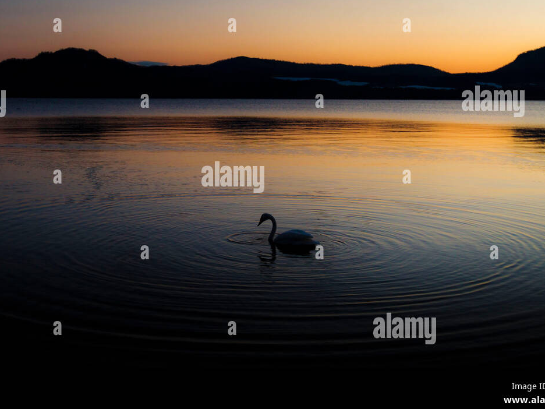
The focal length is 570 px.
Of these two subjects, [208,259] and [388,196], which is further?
[388,196]

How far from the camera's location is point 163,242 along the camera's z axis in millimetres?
15728

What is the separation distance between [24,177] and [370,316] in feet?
67.5

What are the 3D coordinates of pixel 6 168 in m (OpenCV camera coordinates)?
(-14.11, -1.93, 29.56)

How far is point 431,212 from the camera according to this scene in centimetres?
2054

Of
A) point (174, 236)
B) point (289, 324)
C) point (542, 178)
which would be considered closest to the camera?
point (289, 324)

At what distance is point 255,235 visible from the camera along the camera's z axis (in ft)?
55.4

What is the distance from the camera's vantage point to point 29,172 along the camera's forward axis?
28.0m

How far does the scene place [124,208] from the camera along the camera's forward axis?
66.1 ft

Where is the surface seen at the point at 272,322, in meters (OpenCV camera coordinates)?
(0.00, 2.19, 10.67)

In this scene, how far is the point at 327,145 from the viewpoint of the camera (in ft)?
147

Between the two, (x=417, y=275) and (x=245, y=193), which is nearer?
(x=417, y=275)

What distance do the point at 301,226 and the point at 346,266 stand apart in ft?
13.4

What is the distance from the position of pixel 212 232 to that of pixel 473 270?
23.6 ft

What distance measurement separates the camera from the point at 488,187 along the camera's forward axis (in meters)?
26.1

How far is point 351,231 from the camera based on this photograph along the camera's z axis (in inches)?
694

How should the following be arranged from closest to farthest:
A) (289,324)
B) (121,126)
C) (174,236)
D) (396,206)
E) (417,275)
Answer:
1. (289,324)
2. (417,275)
3. (174,236)
4. (396,206)
5. (121,126)

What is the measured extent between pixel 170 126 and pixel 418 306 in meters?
58.0

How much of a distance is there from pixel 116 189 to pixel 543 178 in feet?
66.5

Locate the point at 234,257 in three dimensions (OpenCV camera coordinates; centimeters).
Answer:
(-98, 134, 1461)

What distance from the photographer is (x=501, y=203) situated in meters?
22.5

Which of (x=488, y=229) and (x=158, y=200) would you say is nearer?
(x=488, y=229)

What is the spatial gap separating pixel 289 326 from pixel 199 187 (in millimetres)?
14873
